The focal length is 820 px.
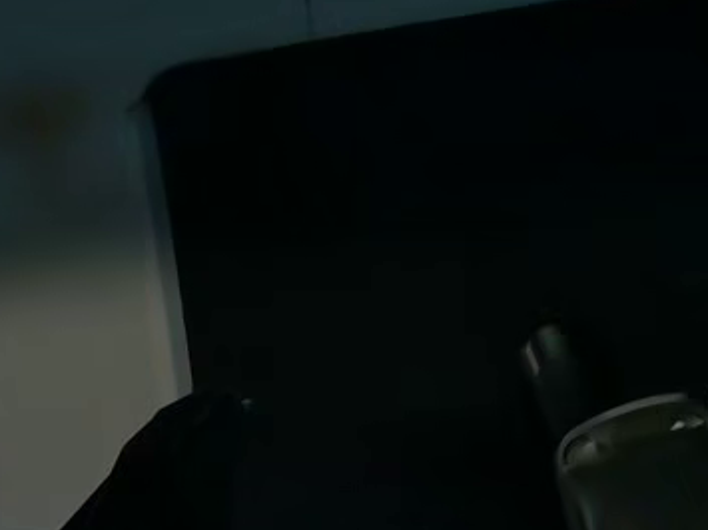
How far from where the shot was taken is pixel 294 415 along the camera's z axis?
0.65 meters

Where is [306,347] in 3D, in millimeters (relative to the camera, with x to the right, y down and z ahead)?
(-37, 66, 643)

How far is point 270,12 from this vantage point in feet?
2.18

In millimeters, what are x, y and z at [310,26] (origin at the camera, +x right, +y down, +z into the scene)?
(-34, -191, 658)

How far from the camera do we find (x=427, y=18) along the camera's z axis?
2.097 ft

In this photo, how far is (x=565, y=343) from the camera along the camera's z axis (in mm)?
613

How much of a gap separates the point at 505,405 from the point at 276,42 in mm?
344

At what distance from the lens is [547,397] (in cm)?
61.0

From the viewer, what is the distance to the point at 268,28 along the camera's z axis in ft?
2.18

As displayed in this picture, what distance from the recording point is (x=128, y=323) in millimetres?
682

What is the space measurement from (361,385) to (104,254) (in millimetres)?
245

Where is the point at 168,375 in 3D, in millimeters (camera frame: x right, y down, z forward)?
(-151, 91, 670)

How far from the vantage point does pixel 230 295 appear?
662mm

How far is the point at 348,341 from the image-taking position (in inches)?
25.08
